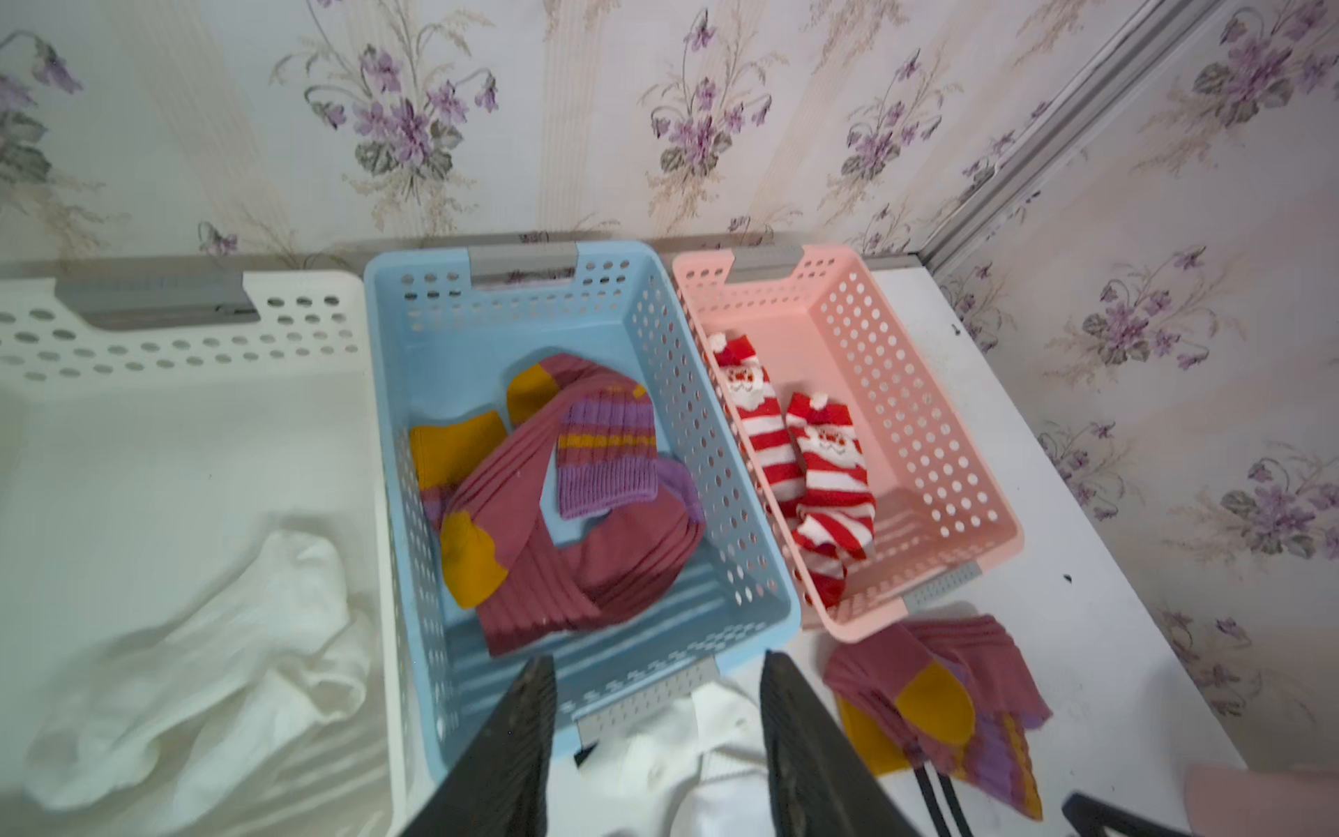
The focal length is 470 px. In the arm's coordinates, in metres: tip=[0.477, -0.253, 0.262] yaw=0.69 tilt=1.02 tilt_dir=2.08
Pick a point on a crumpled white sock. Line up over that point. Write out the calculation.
Crumpled white sock: at (239, 652)
Where the gripper would land: (557, 697)
Gap right in the picture ≈ -0.166 m
Gap up in the picture ≈ 0.019 m
Picture right, in the arm's axes = (cos(yaw), sin(yaw)) = (cos(0.69), sin(0.69)) = (0.771, 0.637)
Picture up, in the arm's axes = (-sin(yaw), cos(yaw)) = (-0.637, 0.771)
Move = gap right × picture right + gap up × picture up = -0.166 × (0.771, 0.637) + 0.019 × (-0.637, 0.771) = (-0.140, -0.091) m
Goal = tip + move = (0.477, -0.253) + (-0.140, -0.091) = (0.337, -0.344) m
Length of the move = √((-0.140)² + (-0.091)²) = 0.167 m
Already lined up (within 0.02 m)? 0.167 ≥ 0.02, so no
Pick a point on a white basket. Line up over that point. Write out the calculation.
White basket: at (182, 347)
Where the gripper would land: (557, 697)
Gap right in the picture ≈ -0.257 m
Gap up in the picture ≈ 0.181 m
Picture right, in the arm's axes = (cos(yaw), sin(yaw)) = (cos(0.69), sin(0.69)) = (0.771, 0.637)
Picture up, in the arm's axes = (-sin(yaw), cos(yaw)) = (-0.637, 0.771)
Move = gap right × picture right + gap up × picture up = -0.257 × (0.771, 0.637) + 0.181 × (-0.637, 0.771) = (-0.313, -0.024) m
Goal = tip + move = (0.477, -0.253) + (-0.313, -0.024) = (0.164, -0.277) m
Length of the move = √((-0.313)² + (-0.024)²) = 0.314 m
Already lined up (within 0.02 m)? 0.314 ≥ 0.02, so no
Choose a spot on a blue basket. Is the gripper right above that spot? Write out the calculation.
Blue basket: at (450, 312)
Where the gripper would land: (557, 697)
Gap right in the picture ≈ -0.109 m
Gap up in the picture ≈ 0.242 m
Picture right, in the arm's axes = (cos(yaw), sin(yaw)) = (cos(0.69), sin(0.69)) = (0.771, 0.637)
Picture up, in the arm's axes = (-sin(yaw), cos(yaw)) = (-0.637, 0.771)
Move = gap right × picture right + gap up × picture up = -0.109 × (0.771, 0.637) + 0.242 × (-0.637, 0.771) = (-0.238, 0.117) m
Goal = tip + move = (0.477, -0.253) + (-0.238, 0.117) = (0.239, -0.136) m
Length of the move = √((-0.238)² + 0.117²) = 0.265 m
Lined up (within 0.02 m)? 0.265 ≥ 0.02, so no
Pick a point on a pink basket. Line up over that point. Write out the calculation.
Pink basket: at (906, 406)
Where the gripper would land: (557, 697)
Gap right in the picture ≈ 0.298 m
Gap up in the picture ≈ 0.221 m
Picture right, in the arm's axes = (cos(yaw), sin(yaw)) = (cos(0.69), sin(0.69)) = (0.771, 0.637)
Picture up, in the arm's axes = (-sin(yaw), cos(yaw)) = (-0.637, 0.771)
Move = gap right × picture right + gap up × picture up = 0.298 × (0.771, 0.637) + 0.221 × (-0.637, 0.771) = (0.089, 0.360) m
Goal = tip + move = (0.477, -0.253) + (0.089, 0.360) = (0.566, 0.107) m
Length of the move = √(0.089² + 0.360²) = 0.371 m
Already lined up (within 0.02 m)? 0.371 ≥ 0.02, so no
